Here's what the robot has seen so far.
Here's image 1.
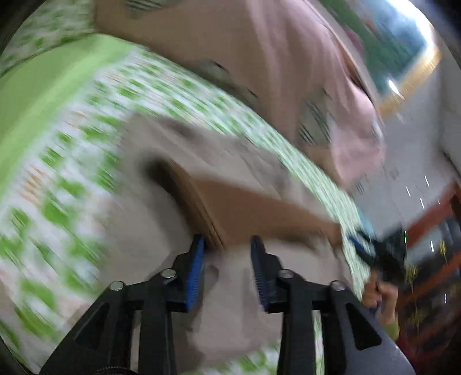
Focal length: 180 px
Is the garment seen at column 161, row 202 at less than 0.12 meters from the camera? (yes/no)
no
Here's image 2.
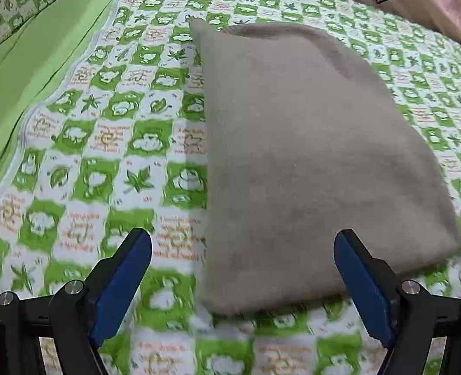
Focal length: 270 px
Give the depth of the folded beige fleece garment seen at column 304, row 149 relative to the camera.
0.180 meters
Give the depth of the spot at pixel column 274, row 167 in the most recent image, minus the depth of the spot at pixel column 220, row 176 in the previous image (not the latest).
-0.055 meters
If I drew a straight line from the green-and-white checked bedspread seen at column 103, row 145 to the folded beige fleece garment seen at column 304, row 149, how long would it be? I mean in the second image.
0.181 meters
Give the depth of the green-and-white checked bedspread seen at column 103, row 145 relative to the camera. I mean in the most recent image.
0.236 meters
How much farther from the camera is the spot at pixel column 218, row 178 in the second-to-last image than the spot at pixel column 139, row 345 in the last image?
0.070 meters
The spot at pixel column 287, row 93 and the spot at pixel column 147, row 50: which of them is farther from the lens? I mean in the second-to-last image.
the spot at pixel column 287, row 93
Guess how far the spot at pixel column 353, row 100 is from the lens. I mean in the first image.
0.430 meters
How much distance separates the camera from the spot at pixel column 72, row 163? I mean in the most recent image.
0.221 meters
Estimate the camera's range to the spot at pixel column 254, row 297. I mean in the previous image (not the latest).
0.161 meters
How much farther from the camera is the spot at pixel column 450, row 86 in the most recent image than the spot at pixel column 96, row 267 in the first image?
0.262 meters
